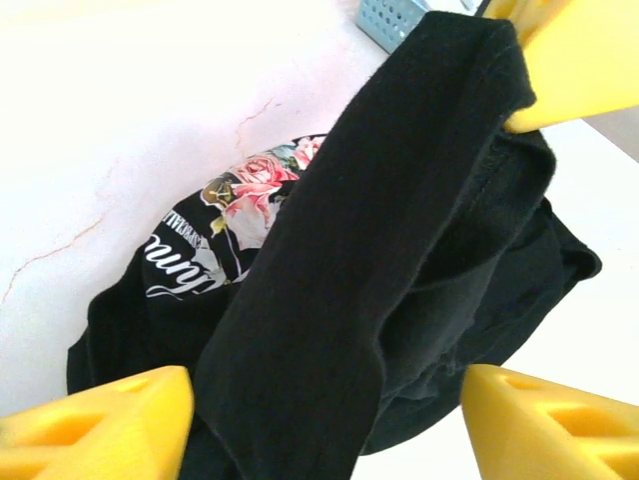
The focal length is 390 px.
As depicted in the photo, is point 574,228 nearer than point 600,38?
No

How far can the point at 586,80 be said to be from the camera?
8.4cm

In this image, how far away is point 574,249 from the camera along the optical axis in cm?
40.1

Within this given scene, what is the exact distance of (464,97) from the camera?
8.4 centimetres

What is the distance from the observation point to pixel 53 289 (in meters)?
0.293

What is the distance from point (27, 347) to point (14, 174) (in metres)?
0.159

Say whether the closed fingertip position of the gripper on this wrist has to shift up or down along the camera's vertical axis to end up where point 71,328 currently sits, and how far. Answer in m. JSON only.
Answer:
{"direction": "down", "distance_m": 0.029}

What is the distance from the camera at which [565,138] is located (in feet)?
1.777

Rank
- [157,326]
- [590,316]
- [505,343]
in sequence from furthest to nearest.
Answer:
[590,316] → [505,343] → [157,326]

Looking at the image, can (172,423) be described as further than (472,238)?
No

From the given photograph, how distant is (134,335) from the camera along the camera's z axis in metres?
0.256

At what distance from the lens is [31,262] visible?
11.80 inches

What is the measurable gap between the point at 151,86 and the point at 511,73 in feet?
1.411

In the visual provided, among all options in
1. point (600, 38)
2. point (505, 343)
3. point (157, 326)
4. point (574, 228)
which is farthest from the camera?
point (574, 228)

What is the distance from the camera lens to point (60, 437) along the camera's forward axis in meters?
0.070

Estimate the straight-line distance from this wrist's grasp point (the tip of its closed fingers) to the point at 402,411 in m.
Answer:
0.217

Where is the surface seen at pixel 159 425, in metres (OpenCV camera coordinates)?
(-0.032, 0.037, 0.078)

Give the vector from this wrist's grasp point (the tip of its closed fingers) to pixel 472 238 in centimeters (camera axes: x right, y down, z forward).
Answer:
(3.9, -3.5, 1.2)

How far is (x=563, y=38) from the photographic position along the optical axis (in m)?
0.082

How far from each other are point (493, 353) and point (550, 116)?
0.941ft

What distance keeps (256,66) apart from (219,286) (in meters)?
0.317

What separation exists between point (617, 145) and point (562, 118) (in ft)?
2.170

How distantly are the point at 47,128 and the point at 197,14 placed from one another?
0.844 feet

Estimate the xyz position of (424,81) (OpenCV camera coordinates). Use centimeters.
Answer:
(2.5, -3.7, 9.2)

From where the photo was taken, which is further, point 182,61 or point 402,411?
point 182,61

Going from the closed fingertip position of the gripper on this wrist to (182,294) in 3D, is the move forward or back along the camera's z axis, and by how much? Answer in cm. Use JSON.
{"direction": "forward", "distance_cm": 18.2}

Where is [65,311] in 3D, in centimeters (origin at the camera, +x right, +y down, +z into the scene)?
(-18.7, 5.3, 28.6)
